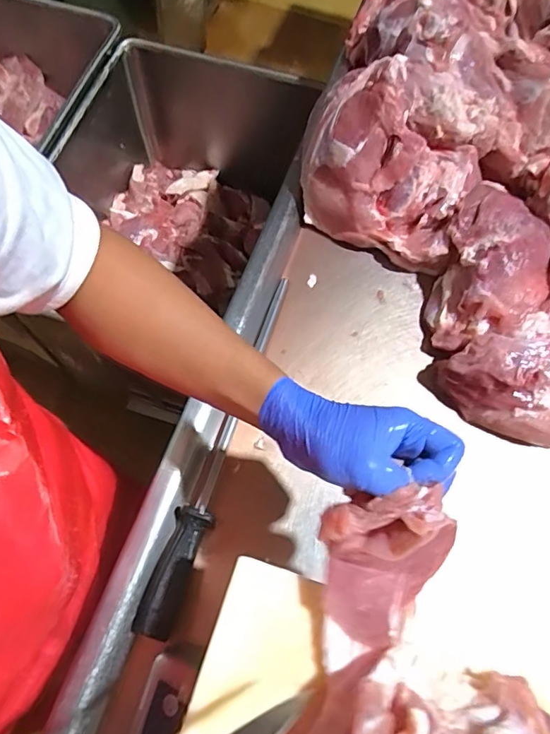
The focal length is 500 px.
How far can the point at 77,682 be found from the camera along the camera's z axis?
17.60 inches

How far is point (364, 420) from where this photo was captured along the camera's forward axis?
34.6 centimetres

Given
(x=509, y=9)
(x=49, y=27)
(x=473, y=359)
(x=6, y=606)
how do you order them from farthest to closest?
1. (x=49, y=27)
2. (x=509, y=9)
3. (x=473, y=359)
4. (x=6, y=606)

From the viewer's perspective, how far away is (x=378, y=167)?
0.582 meters

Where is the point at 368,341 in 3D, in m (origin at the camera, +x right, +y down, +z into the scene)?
(0.115, -0.032, 0.608)

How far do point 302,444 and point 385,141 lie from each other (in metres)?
0.398

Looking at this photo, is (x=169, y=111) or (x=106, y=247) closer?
(x=106, y=247)

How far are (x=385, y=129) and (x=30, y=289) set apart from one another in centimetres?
42.6

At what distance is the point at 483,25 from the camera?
695 mm

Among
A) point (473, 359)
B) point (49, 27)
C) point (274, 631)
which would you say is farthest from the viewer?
point (49, 27)

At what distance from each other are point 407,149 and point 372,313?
19.2 centimetres

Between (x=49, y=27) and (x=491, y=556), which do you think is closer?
(x=491, y=556)

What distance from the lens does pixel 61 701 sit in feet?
1.440

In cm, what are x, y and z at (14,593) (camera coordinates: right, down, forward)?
(-16.2, 14.1, 31.2)

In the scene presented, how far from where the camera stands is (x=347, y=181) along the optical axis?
1.912ft

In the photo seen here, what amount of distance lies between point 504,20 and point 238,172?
0.677 metres

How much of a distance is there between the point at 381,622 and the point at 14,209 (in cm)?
35.6

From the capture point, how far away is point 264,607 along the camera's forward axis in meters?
0.378

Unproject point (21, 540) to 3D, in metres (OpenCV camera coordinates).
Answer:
(-0.148, 0.101, 0.293)

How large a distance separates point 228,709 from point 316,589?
99 mm

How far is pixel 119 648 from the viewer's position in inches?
18.51

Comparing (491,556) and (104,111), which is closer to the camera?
(491,556)

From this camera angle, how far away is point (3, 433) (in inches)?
9.82
